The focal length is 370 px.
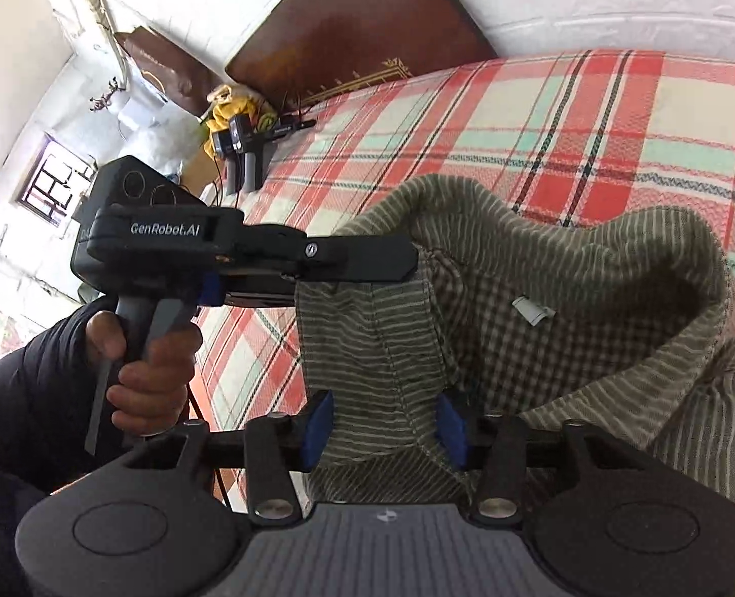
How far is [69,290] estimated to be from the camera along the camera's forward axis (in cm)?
192.9

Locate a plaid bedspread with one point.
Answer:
[529, 111]

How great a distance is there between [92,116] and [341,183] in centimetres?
220.5

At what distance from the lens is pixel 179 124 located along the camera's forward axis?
126.1cm

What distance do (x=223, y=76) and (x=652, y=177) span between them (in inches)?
45.55

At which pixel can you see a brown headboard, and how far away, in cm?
[357,35], 50.5 cm

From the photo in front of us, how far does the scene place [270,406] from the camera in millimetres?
384

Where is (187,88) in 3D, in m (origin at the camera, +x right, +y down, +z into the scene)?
(-0.538, -0.620, 0.905)

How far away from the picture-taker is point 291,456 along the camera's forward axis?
8.5 centimetres

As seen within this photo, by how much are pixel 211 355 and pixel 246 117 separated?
497mm

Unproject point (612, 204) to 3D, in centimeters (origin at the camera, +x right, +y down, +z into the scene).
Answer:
(16.1, -6.3, 20.8)

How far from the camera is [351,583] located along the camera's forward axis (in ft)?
0.130

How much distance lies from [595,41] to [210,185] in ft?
3.648

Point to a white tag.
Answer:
(532, 309)

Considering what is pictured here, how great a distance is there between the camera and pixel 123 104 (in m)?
1.567

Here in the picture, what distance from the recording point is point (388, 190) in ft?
1.335

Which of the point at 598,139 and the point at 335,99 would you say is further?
the point at 335,99

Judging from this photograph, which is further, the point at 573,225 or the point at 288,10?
the point at 288,10

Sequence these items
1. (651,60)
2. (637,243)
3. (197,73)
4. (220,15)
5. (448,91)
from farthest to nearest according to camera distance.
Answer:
(197,73) > (220,15) > (448,91) > (651,60) > (637,243)

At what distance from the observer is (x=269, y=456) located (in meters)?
0.073
